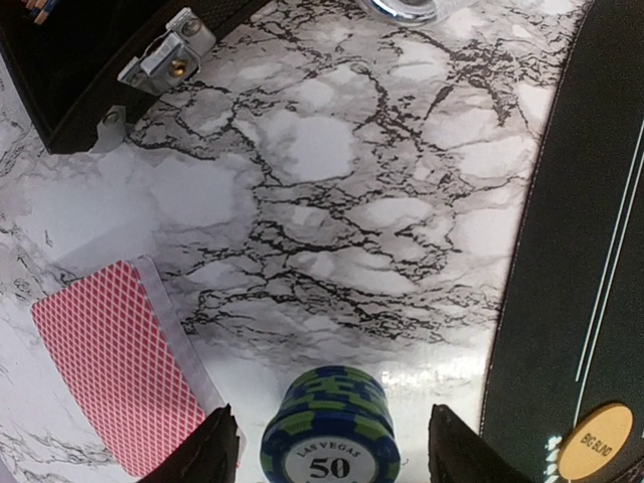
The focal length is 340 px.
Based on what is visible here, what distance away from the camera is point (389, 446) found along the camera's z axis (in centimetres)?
8.0

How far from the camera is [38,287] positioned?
0.386 feet

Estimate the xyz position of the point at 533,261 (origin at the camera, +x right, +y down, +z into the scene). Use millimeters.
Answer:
(73, 5, 105)

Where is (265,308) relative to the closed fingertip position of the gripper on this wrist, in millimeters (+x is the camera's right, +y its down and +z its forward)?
(-23, -33, 21)

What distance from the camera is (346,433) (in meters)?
0.080

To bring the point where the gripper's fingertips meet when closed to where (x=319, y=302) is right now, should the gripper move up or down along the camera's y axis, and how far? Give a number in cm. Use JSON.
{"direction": "up", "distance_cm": 3.5}

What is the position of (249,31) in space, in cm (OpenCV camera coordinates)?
(-2.7, -7.3, 9.7)

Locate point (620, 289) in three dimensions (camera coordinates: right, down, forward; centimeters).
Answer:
(12.3, 1.7, 10.6)

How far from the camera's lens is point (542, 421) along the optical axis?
0.117 meters

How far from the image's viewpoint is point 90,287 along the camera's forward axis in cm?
9.7

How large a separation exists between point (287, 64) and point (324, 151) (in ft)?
0.105

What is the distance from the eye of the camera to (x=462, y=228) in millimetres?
106

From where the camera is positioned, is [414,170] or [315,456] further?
[414,170]

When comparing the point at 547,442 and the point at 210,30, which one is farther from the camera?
the point at 547,442

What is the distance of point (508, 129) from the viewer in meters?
0.100

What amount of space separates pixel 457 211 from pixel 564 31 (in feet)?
0.288

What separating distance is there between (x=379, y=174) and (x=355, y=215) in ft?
0.050

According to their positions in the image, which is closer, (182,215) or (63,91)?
(63,91)

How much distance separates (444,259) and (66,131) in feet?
0.406

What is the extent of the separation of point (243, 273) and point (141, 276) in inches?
1.36

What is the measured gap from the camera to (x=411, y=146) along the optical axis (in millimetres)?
102

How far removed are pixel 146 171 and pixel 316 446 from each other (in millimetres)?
104

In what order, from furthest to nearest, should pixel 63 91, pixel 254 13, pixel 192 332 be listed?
pixel 192 332, pixel 254 13, pixel 63 91

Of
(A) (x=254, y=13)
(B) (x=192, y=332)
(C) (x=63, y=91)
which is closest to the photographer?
(C) (x=63, y=91)

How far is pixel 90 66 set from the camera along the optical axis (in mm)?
68

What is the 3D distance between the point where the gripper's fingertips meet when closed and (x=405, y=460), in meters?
0.059

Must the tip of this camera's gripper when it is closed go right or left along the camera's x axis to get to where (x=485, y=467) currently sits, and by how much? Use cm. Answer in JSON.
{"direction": "right", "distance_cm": 3.3}
